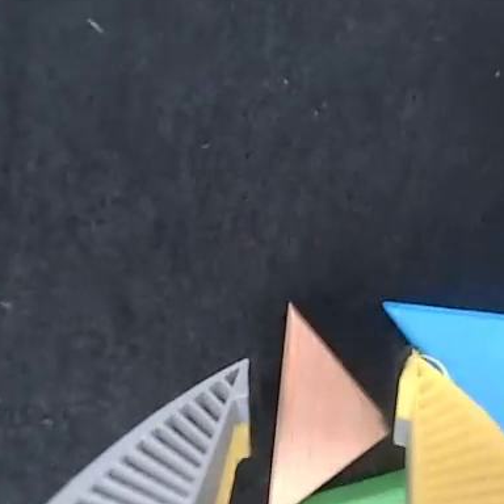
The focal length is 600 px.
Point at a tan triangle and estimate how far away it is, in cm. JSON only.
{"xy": [320, 420], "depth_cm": 11.9}
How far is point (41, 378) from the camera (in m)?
0.126
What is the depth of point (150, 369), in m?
0.126
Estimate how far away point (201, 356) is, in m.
0.126
